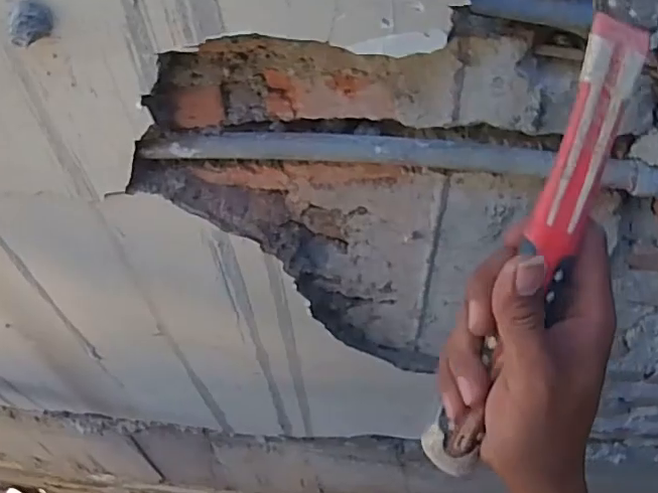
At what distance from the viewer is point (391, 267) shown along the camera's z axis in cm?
60.7

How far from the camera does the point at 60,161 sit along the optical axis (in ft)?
1.549

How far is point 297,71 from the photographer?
0.420 meters

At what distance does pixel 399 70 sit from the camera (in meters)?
0.408

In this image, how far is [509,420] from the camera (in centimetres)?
25.2

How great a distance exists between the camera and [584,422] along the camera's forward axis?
0.839 ft
